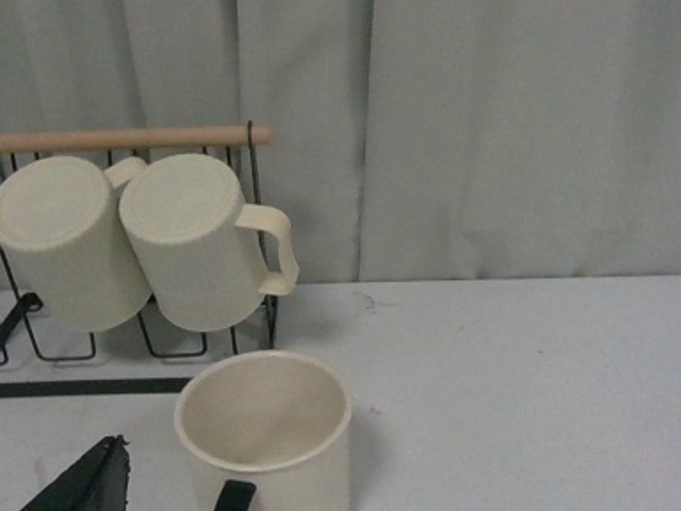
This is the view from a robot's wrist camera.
gap fingertips the small white mug at pixel column 52, row 215: 371 mm
gap fingertips the cup at pixel column 261, row 419: 352 mm
